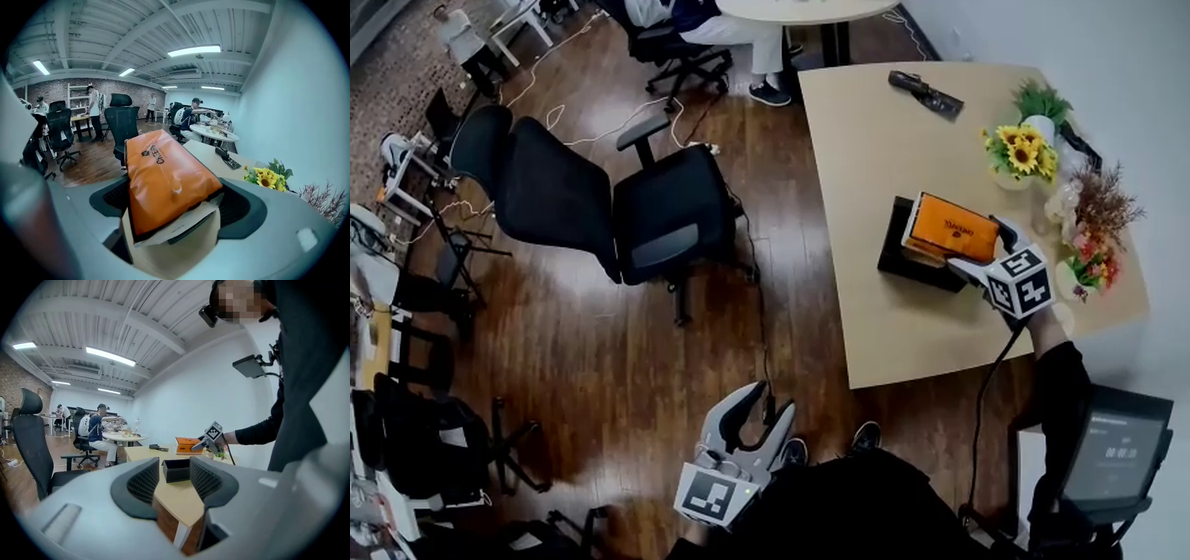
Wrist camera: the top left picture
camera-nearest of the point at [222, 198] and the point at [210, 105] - The point at [222, 198]
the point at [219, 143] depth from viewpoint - 1.7 m
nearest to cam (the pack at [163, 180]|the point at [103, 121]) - The pack at [163, 180]
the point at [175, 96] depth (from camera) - 5.9 m
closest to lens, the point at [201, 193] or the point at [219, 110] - The point at [201, 193]
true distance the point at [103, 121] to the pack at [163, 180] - 5.4 m
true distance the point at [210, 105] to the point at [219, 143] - 4.4 m
